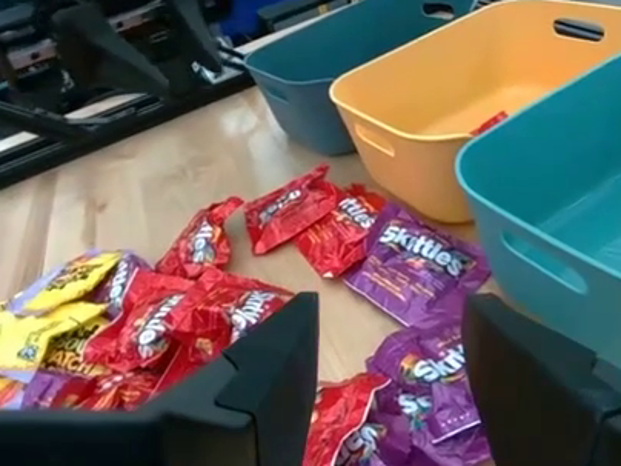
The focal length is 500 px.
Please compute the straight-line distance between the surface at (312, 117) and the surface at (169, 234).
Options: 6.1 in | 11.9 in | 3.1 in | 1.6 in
6.1 in
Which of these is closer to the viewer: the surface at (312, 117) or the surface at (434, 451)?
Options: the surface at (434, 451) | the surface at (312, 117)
the surface at (434, 451)
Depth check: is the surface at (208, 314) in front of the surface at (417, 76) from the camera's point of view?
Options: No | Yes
Yes
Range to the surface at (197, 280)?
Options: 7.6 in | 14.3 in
14.3 in
